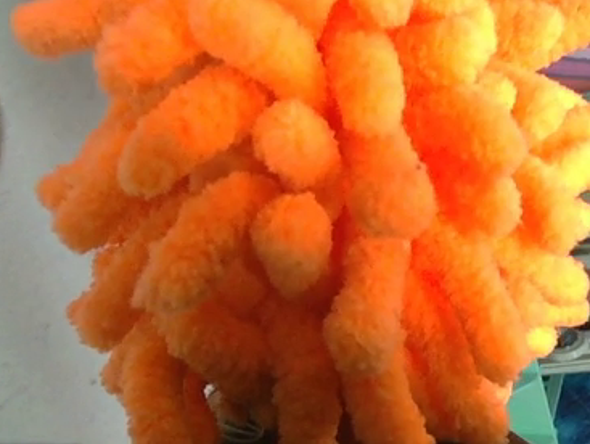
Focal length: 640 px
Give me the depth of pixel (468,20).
The depth is 83 millimetres.

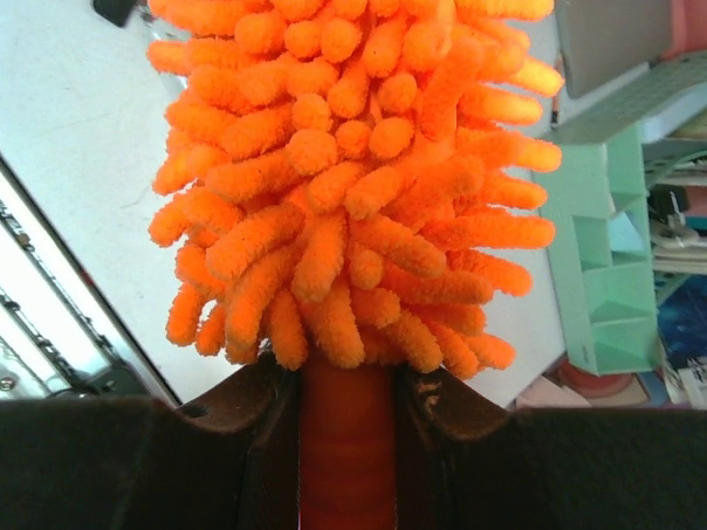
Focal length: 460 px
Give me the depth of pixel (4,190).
The depth is 299 millimetres.

